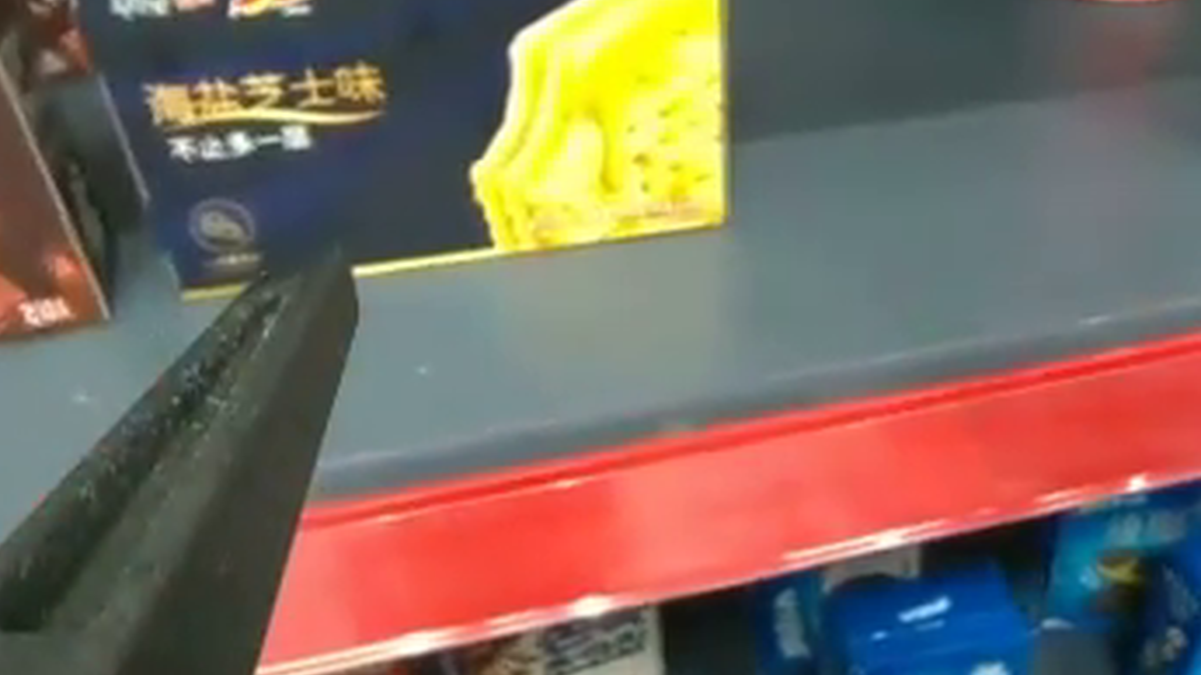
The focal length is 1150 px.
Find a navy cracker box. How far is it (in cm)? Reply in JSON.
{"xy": [447, 64], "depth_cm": 30.0}
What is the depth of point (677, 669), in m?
0.68
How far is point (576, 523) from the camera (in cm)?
28.4
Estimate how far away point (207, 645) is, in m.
0.09
